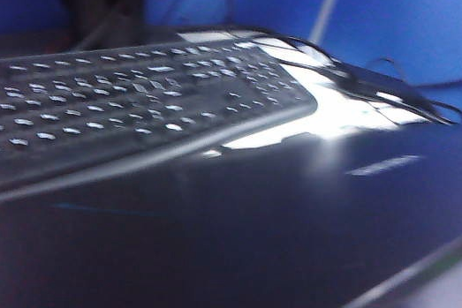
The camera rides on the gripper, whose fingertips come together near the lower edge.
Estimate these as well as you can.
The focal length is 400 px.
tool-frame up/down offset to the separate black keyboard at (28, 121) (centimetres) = 6.1 down
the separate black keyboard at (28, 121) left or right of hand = left
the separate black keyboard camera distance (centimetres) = 31.5
